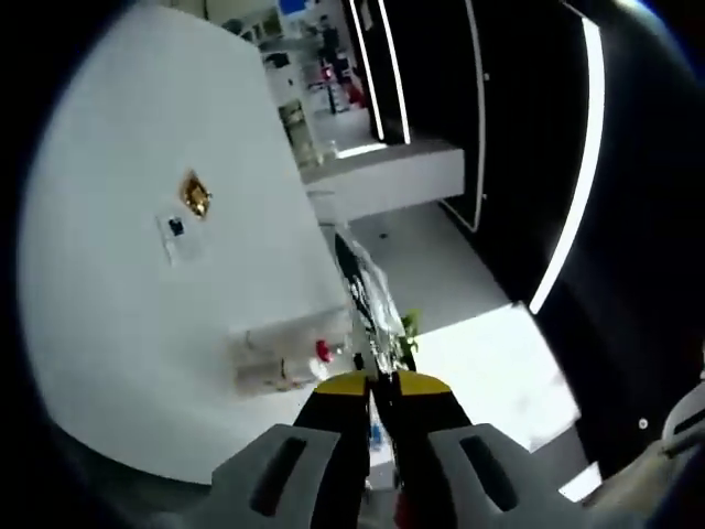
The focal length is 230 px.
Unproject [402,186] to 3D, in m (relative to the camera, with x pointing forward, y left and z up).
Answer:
(2.892, -0.361, 1.096)

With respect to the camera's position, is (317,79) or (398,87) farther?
(398,87)

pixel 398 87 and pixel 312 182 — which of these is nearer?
pixel 312 182

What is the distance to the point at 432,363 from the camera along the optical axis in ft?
7.57

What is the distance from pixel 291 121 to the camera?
142.53 inches

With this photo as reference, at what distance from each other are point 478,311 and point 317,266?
7.422 ft

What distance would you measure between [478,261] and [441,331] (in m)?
1.21

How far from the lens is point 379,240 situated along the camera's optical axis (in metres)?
3.51

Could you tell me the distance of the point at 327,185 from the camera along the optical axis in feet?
8.87

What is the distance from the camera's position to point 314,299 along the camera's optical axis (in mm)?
809

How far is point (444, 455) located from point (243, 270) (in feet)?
1.40

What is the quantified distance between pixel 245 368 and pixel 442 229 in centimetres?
357.9

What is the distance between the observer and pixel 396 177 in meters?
2.79

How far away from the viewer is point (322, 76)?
11.052 ft

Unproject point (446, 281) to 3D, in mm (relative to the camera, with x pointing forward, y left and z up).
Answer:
(2952, -939, -140)

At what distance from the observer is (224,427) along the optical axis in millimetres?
193

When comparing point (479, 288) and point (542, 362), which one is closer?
point (542, 362)
